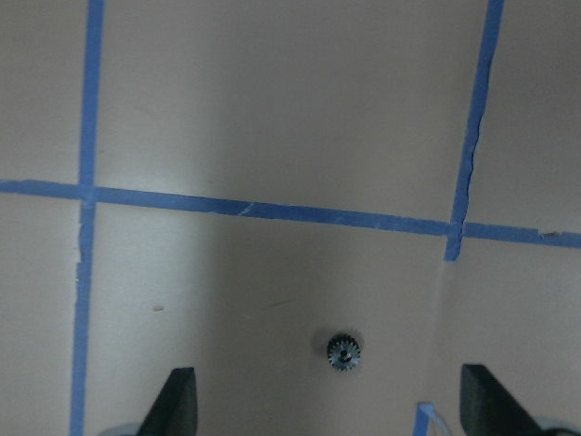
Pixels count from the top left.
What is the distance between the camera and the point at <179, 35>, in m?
around 0.27 meters
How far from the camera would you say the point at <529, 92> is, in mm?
around 274 millimeters
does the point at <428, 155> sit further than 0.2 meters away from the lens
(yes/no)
yes
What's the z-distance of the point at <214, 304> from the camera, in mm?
around 293 millimeters
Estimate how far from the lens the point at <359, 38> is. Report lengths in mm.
around 269 millimeters
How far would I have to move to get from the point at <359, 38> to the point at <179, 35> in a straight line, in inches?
around 4 inches
